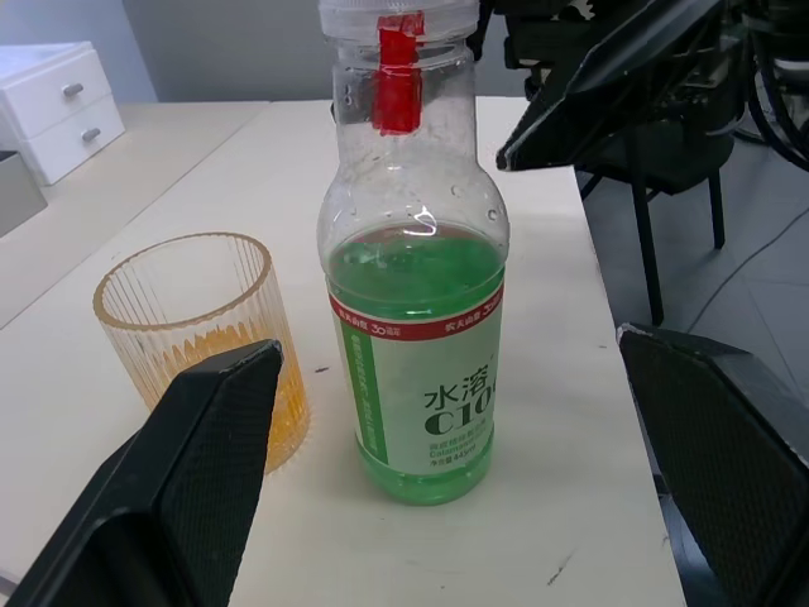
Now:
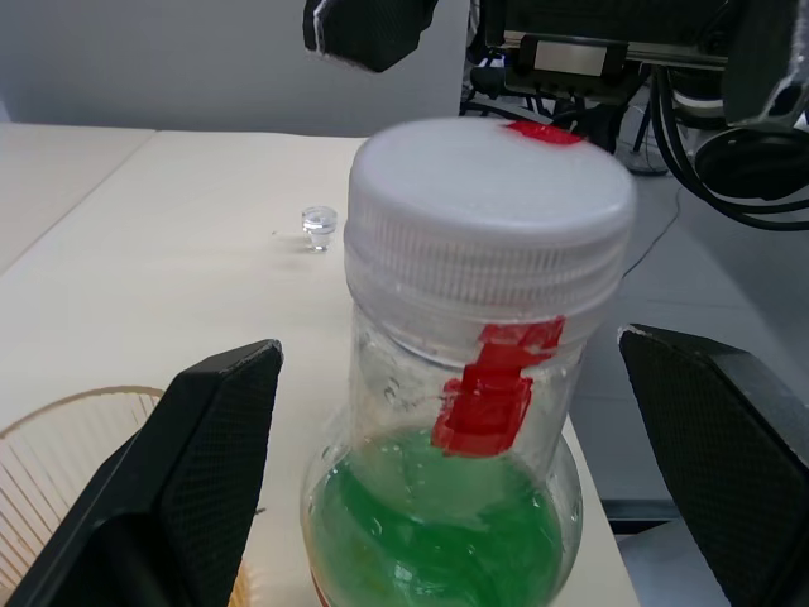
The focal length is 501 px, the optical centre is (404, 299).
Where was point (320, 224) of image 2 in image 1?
hidden
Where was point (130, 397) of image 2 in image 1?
[221, 240]
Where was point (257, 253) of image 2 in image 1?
hidden
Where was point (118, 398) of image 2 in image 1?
[212, 240]
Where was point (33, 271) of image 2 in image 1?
[170, 204]
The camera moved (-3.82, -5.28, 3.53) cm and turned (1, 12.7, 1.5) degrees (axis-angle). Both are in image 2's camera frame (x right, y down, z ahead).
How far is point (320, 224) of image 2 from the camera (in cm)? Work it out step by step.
In image 1: hidden, so can't triangulate
Estimated depth ≈ 42.3 cm
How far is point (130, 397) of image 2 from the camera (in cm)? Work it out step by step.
In image 1: (221, 240)
Lens distortion: small
Corrected for the turn = (221, 240) rotated by (-1, -12.7, -1.5) degrees = (80, 249)
Shift in y = 249 - 397 = -148 px
Pixels from centre = 249 - 299 = -50 px
Depth = (focal length · move down - pixels from centre · move ahead) / shift = (501 · (-5.28) - (-50) · 3.53) / (-148) = (-2645.28 - (-176.5)) / (-148) = -2468.78 / (-148) = 16.7 cm
